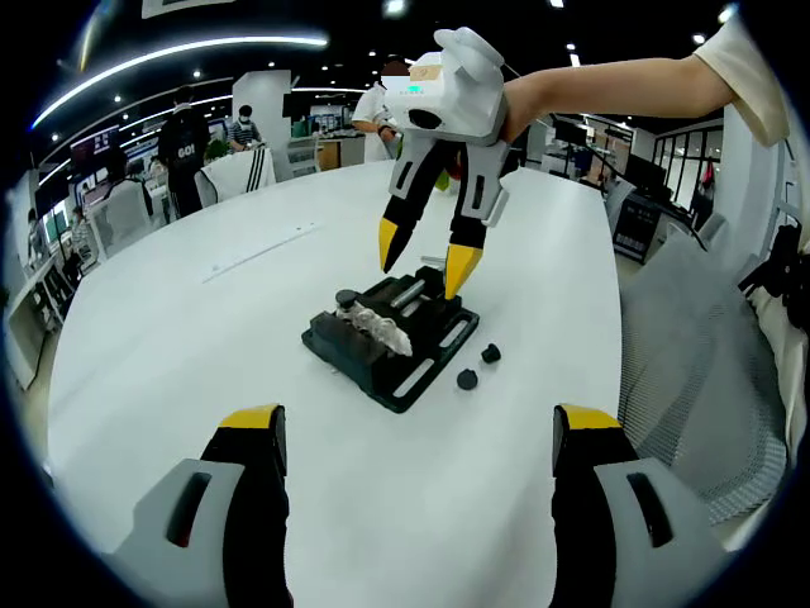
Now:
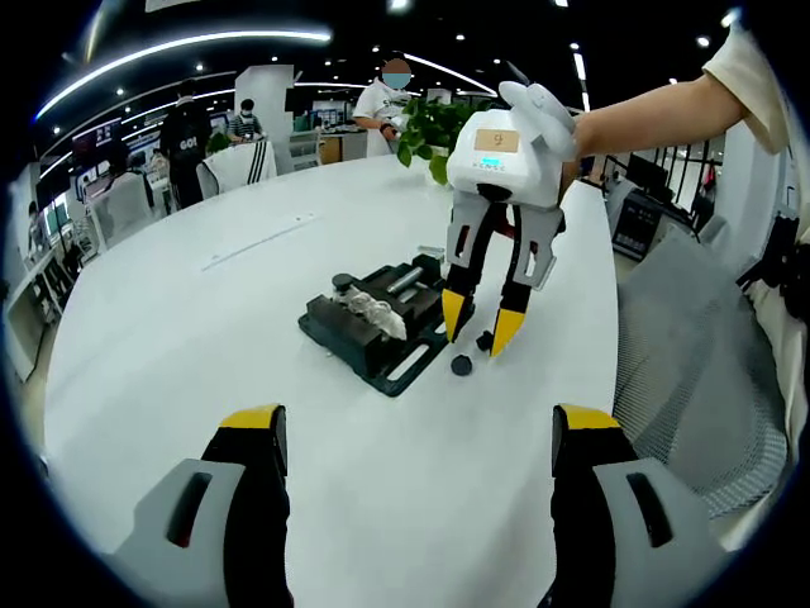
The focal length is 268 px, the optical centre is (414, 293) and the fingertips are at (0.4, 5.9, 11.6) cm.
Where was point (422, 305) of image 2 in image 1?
[426, 319]
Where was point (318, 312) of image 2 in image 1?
[321, 327]
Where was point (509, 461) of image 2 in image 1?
[513, 472]
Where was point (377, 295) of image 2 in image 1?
[382, 311]
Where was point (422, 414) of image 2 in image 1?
[426, 428]
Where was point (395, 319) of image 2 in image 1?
[400, 336]
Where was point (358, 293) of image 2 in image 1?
[363, 309]
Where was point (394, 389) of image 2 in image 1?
[400, 405]
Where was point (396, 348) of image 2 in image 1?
[402, 365]
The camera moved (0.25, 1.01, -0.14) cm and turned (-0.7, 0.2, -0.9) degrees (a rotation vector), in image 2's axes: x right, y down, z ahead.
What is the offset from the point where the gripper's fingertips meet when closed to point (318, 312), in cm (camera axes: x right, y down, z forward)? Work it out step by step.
Match in image 1: (321, 327)
Lens distortion: too large to triangulate
Depth ≈ 22.4 cm
Right of the camera ≈ -8.4 cm
Down from the camera ≈ 1.6 cm
From the fingertips = (right, down, depth) - fingertips = (-8.4, 1.6, 22.4) - (0.4, 5.9, 11.6) = (-8.8, -4.3, 10.8) cm
Between the fingers? no
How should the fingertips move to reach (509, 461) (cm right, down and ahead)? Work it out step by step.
Match in image 1: (513, 472)
Lens distortion: too large to triangulate
Depth ≈ 16.0 cm
Right of the camera ≈ 7.0 cm
Down from the camera ≈ 12.4 cm
From the fingertips = (right, down, depth) - fingertips = (7.0, 12.4, 16.0) - (0.4, 5.9, 11.6) = (6.6, 6.5, 4.4) cm
Between the fingers? no
